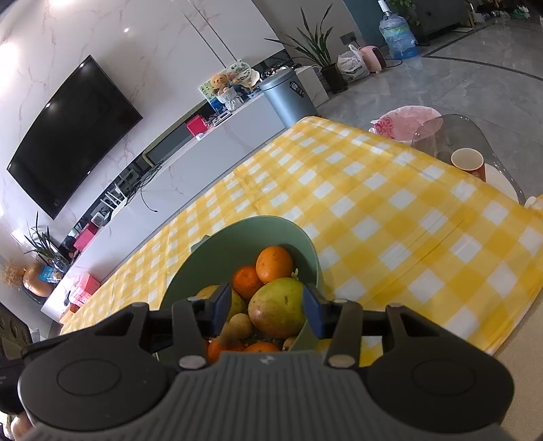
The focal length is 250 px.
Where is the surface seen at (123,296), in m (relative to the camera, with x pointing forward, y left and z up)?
(0.533, 0.352, -0.167)

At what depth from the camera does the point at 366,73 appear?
1658 mm

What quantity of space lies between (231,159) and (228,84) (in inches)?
22.77

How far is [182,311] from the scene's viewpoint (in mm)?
85

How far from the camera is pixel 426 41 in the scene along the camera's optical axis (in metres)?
1.561

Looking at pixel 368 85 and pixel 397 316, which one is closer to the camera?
pixel 397 316

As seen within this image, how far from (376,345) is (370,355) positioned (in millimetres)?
11

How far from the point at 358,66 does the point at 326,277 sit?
198.4 cm

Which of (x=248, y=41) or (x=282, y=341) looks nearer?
(x=282, y=341)

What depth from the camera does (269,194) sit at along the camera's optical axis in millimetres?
461

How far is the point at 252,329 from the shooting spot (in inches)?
9.99

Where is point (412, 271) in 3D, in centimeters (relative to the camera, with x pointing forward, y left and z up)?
(22.3, -14.4, -4.3)

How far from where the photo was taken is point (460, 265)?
194 millimetres

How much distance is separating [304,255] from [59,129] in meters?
2.079

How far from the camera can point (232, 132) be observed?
65.29 inches

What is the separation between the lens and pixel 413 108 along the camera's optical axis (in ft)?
2.261

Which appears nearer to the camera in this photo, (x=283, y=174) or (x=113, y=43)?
(x=283, y=174)

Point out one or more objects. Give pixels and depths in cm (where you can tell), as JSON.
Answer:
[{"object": "mango", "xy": [277, 307], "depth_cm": 22.1}, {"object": "red paper cup", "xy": [468, 163], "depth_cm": 41.0}, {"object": "white plate", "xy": [499, 183]}]
